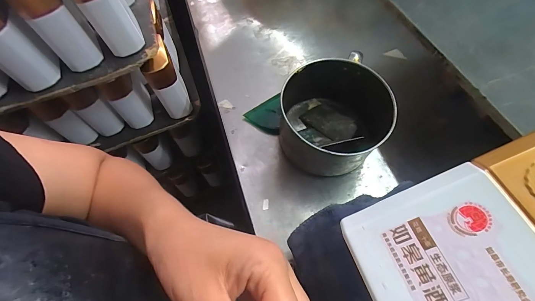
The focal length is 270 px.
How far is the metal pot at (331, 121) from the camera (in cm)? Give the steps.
Edges: (338, 58), (338, 175)
Real size ≈ 15.2 cm
Size in the image = 175 - 58 = 117 px
Depth = focal length * real size / size in the image = 270 * 15.2 / 117 = 35.1 cm
